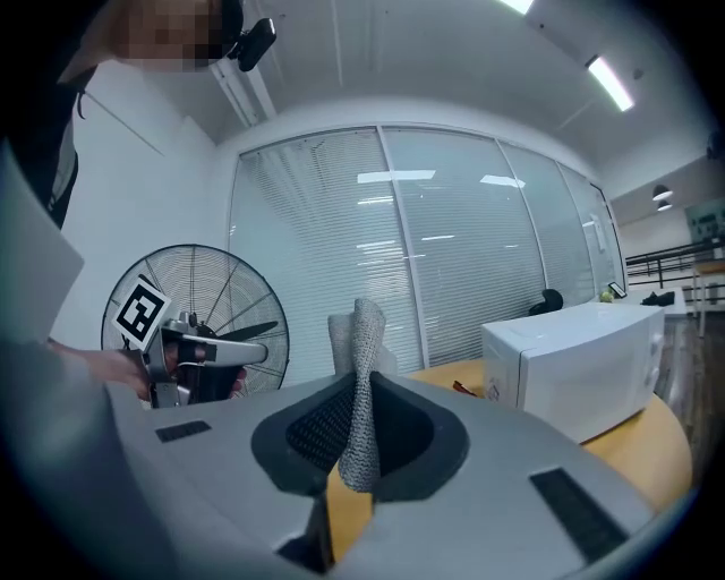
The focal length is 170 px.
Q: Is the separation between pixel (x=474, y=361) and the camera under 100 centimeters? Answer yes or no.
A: yes
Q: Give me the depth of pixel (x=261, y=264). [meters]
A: roughly 0.902 meters
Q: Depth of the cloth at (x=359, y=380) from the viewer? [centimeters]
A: roughly 9.4 centimeters
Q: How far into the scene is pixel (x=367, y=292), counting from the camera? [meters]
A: roughly 0.902 meters
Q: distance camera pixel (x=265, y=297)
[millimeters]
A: roughly 683 millimeters
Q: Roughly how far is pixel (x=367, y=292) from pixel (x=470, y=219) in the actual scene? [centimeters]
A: roughly 79.4 centimeters
